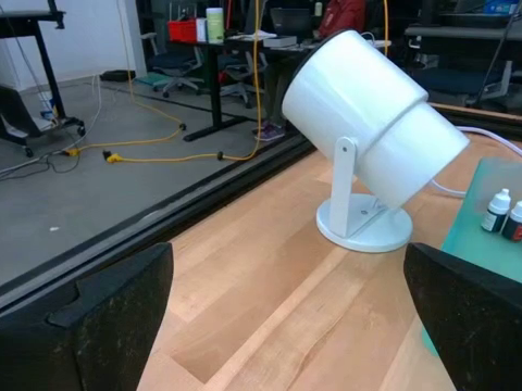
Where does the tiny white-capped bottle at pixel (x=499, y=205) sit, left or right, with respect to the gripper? Right, I think.
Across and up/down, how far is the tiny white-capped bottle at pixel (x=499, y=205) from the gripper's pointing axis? The gripper should go 24.7 cm to the right and 8.0 cm down.
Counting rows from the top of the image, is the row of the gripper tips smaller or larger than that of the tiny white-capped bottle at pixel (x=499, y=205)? The row number is larger for the gripper tips.
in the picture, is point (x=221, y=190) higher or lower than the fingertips In the picture, point (x=221, y=190) appears higher than the fingertips.
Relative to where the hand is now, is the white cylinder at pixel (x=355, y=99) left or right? Right, that's it.
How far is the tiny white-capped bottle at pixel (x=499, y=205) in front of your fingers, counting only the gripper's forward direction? Close to 25.5 cm.
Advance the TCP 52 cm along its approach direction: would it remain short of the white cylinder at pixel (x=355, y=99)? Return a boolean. false
